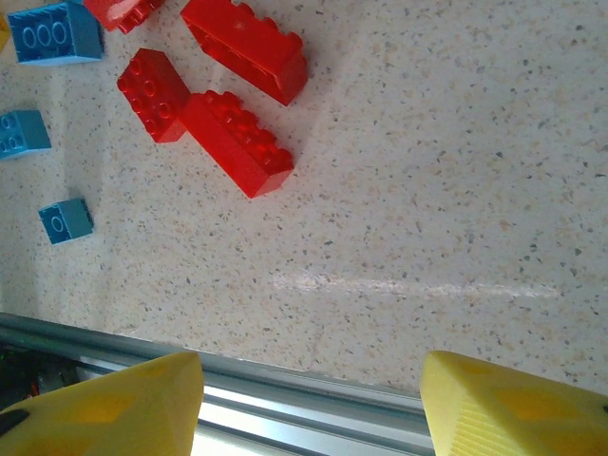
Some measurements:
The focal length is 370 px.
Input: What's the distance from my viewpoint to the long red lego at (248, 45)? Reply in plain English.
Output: That's 17.8 cm.
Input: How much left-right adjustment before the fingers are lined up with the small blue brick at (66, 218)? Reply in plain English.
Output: Just about 19.4 cm to the left.
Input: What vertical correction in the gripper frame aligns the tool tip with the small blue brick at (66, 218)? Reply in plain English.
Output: It's 5.0 cm down in the gripper's frame.
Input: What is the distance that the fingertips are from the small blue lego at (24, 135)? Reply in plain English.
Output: About 32.3 cm.
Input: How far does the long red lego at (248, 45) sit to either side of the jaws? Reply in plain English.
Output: Should be 2.9 cm to the left.
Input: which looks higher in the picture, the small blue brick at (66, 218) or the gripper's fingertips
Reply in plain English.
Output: The small blue brick at (66, 218) is higher in the picture.
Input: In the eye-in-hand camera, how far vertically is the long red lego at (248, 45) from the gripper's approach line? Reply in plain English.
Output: Just 7.4 cm up.
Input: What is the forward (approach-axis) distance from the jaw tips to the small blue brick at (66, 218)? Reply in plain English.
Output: Around 20.2 cm to go.
